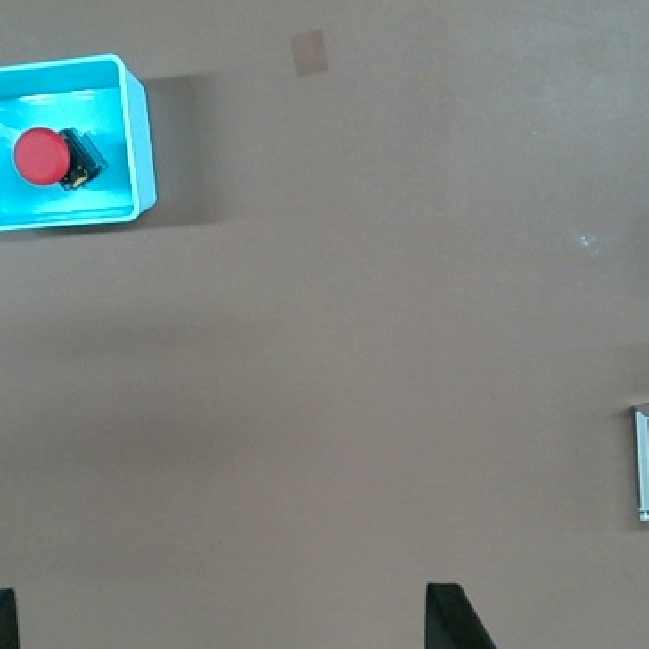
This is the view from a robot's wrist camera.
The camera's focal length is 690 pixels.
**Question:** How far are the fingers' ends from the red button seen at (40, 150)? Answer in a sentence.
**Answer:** The distance separating the red button seen at (40, 150) from the fingertips is 376 millimeters.

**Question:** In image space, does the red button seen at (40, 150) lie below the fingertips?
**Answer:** No.

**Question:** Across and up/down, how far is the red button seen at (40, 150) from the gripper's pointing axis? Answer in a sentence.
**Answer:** The alignment correction needed for the red button seen at (40, 150) in gripper coordinates is 142 millimeters left and 162 millimeters up.

